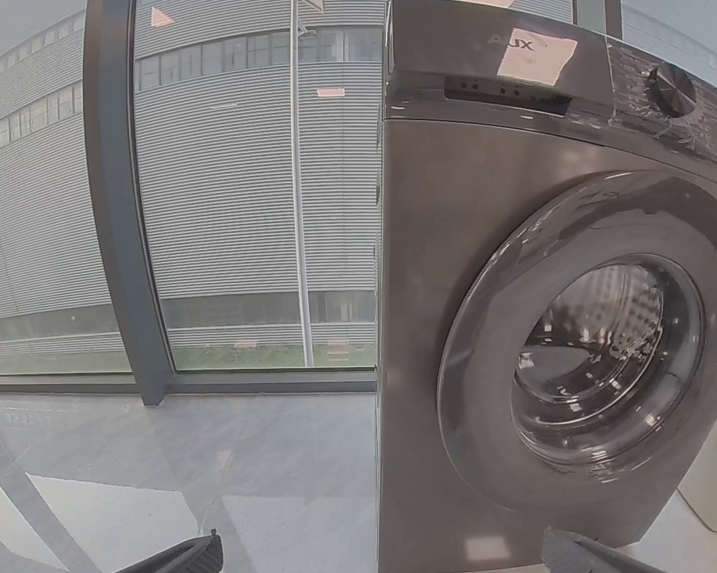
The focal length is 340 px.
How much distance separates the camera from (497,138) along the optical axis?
0.294 metres

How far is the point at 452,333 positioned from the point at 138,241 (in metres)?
1.122

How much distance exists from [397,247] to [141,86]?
1.152 metres

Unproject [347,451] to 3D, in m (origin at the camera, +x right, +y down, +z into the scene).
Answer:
(-0.032, 0.449, 0.854)

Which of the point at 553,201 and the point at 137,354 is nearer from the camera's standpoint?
the point at 553,201

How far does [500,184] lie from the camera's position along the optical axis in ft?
1.007

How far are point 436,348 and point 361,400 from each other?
819mm

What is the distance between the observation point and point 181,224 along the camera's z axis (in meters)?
1.074

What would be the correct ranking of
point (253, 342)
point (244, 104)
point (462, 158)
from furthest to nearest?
point (253, 342) → point (244, 104) → point (462, 158)

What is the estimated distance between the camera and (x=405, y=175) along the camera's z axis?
12.18 inches

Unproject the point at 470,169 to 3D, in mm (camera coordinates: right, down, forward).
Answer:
(101, -110, 305)

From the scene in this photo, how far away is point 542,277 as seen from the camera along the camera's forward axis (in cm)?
33.1

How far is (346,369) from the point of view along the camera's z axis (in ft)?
3.955

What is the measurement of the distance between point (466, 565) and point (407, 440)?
0.353m

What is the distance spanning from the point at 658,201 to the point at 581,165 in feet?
0.375

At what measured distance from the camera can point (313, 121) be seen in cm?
99.1

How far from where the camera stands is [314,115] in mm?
987

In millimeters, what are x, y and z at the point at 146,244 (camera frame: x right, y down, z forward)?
(-723, -171, 1088)

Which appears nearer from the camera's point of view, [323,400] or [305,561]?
[305,561]

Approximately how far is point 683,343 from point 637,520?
0.398 m

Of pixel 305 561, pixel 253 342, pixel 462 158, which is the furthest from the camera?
pixel 253 342

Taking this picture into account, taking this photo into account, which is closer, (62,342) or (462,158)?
(462,158)

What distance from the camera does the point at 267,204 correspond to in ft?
3.472
